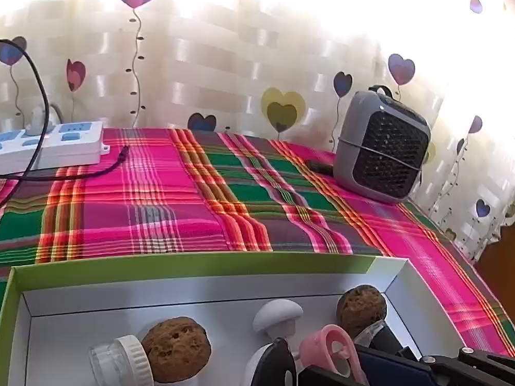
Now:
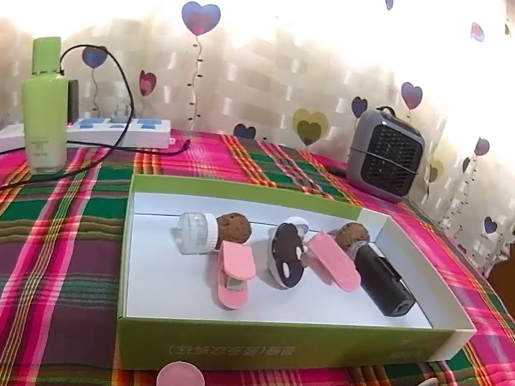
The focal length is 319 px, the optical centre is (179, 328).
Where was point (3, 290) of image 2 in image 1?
out of view
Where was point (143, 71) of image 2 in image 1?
[69, 61]
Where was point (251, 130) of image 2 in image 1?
[210, 119]
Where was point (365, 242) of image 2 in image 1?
[382, 322]
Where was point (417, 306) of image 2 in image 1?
out of view
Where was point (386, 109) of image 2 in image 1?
[380, 89]
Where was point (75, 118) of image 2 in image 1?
out of view
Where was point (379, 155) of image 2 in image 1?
[376, 150]
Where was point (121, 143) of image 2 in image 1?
[35, 167]
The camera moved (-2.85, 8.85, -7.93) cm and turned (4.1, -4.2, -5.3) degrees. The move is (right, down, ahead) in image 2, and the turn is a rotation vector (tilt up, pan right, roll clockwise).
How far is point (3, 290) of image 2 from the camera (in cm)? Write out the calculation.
In image 1: out of view, so can't triangulate
Depth ~ 17.4 cm
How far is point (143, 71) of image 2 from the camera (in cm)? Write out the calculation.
In image 1: (69, 61)
Lens distortion: too large to triangulate
Depth ~ 39.7 cm
